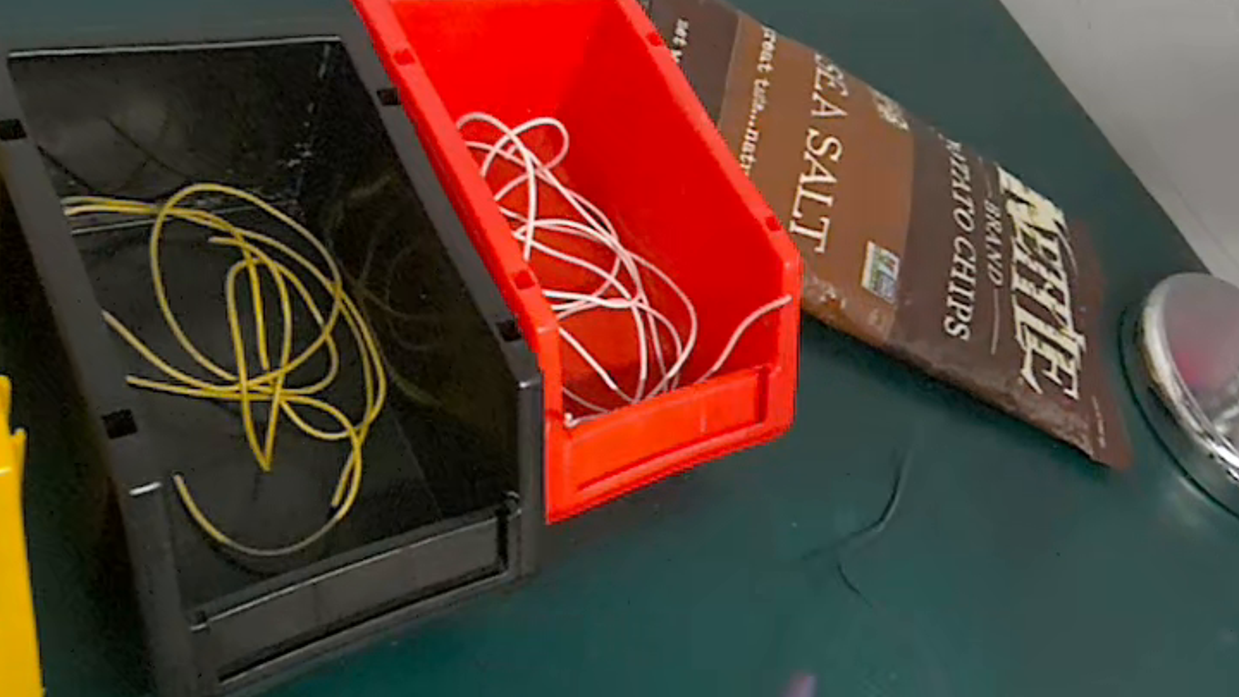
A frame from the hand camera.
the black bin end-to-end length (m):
0.182
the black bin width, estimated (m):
0.120
